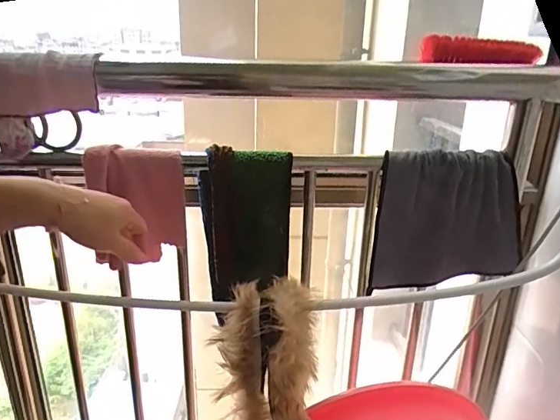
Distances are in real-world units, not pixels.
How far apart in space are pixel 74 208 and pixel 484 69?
62.7 cm

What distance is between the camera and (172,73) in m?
0.81

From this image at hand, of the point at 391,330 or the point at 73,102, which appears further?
the point at 391,330

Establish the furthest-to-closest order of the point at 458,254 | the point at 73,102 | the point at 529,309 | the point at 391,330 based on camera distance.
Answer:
the point at 391,330
the point at 529,309
the point at 458,254
the point at 73,102

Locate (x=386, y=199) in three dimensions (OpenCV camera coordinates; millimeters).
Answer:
(196, -19, 831)

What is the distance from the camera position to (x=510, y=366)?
105.9 centimetres

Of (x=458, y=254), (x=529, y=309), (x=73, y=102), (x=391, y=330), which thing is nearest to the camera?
(x=73, y=102)

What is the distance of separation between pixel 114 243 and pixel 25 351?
31.41 inches

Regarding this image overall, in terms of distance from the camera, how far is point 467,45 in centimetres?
75.4

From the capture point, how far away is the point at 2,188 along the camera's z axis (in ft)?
1.33

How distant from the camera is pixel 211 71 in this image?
0.78 m

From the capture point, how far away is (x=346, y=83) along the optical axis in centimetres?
71.5

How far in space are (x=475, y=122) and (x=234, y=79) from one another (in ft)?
2.65

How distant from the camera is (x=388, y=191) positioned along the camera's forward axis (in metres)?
0.83

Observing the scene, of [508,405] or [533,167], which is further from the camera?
[508,405]

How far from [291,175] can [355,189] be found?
0.403ft

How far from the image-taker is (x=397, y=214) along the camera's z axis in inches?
32.74

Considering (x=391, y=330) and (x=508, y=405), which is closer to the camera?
(x=508, y=405)

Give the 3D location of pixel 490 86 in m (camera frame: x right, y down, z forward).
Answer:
(0.343, -0.201, 0.738)

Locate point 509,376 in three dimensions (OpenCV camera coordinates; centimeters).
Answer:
(53.7, 38.9, 105.8)

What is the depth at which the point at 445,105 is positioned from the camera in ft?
5.87

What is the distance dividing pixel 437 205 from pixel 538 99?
235 millimetres

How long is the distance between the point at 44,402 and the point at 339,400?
814 mm
